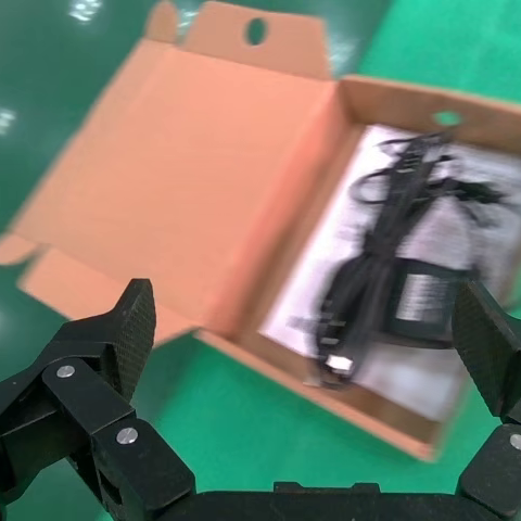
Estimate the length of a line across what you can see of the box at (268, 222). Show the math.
Actual size: about 22.9 cm
Edges: (218, 348), (329, 71)
Apparent size = sqrt((329 - 218)^2 + (348 - 71)^2) = 298 px
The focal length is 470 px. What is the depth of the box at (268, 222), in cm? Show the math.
Depth = focal length * actual size / apparent size = 470 * 22.9 / 298 = 36.1 cm
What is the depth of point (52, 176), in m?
0.430
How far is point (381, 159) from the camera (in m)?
0.378
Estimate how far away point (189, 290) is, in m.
0.342
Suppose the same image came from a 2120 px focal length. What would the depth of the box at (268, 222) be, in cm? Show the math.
Depth = focal length * actual size / apparent size = 2120 * 22.9 / 298 = 162.9 cm
